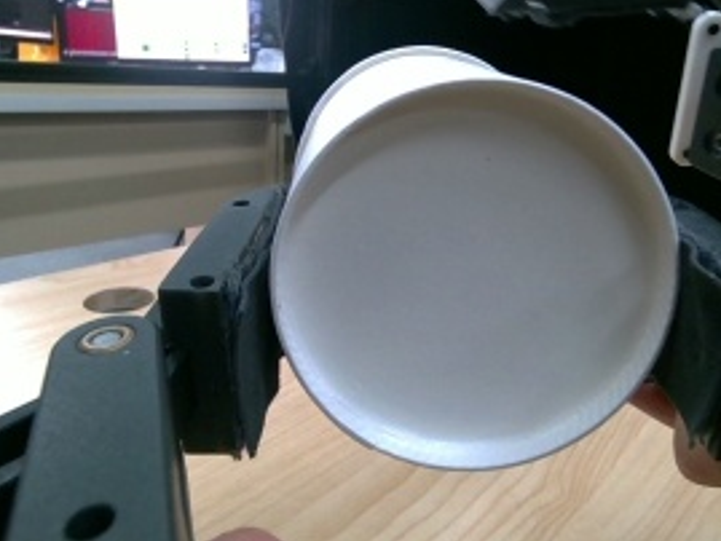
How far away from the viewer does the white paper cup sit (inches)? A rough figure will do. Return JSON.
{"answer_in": 3}
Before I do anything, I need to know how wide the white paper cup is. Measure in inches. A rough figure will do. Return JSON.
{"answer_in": 2}
